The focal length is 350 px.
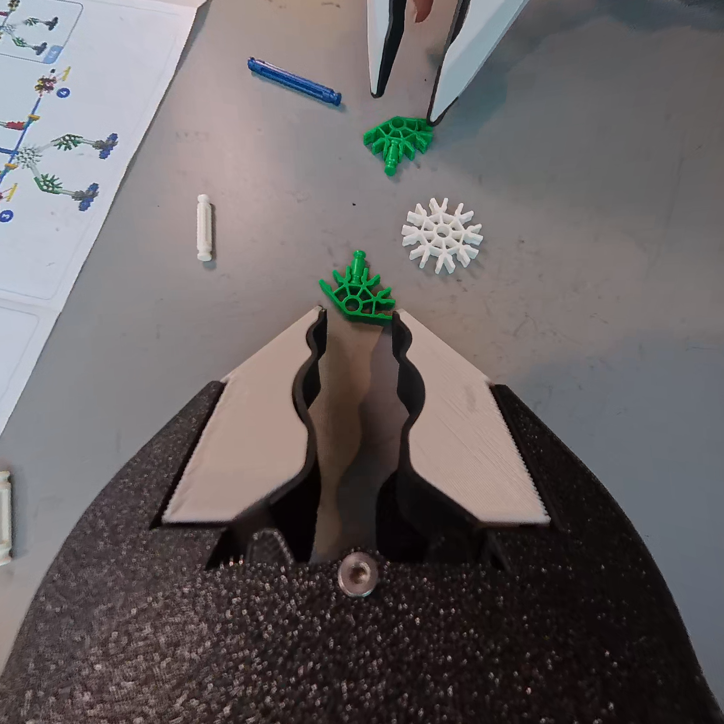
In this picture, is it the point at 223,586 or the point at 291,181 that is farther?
the point at 291,181

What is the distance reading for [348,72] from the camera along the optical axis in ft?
0.635

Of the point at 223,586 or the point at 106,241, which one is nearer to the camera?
the point at 223,586

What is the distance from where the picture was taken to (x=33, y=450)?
0.476 ft

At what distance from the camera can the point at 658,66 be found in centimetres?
19.8

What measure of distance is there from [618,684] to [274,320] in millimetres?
148

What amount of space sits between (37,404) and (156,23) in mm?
218

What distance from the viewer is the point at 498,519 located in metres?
0.065

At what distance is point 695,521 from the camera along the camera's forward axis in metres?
0.144

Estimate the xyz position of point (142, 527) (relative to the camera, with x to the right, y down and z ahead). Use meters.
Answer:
(-0.038, 0.029, 0.063)

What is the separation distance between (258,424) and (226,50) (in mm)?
229

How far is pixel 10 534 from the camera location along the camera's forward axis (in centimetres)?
13.6

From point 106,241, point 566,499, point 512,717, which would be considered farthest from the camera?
point 106,241

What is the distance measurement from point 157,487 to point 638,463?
176 millimetres

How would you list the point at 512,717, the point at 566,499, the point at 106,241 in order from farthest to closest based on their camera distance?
the point at 106,241 → the point at 566,499 → the point at 512,717

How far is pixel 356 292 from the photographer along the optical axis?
16.1cm

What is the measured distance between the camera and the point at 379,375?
0.156 metres

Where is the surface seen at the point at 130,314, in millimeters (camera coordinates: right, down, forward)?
(-104, -22, 159)

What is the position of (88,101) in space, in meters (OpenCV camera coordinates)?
(-0.146, -0.140, 0.185)

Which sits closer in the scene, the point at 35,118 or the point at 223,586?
the point at 223,586

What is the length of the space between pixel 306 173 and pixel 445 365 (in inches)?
5.30

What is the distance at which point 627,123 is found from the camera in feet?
0.620

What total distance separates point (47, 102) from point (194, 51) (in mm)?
82
